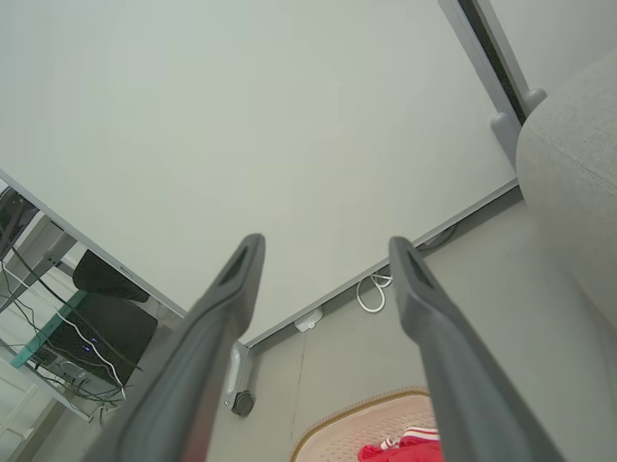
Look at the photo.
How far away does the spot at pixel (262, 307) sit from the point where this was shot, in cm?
95
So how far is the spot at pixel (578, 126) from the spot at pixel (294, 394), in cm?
83
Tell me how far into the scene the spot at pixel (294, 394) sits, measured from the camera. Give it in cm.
85
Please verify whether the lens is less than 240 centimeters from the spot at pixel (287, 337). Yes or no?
Yes.
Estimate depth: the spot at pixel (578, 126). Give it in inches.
12
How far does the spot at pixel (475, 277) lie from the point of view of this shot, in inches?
28
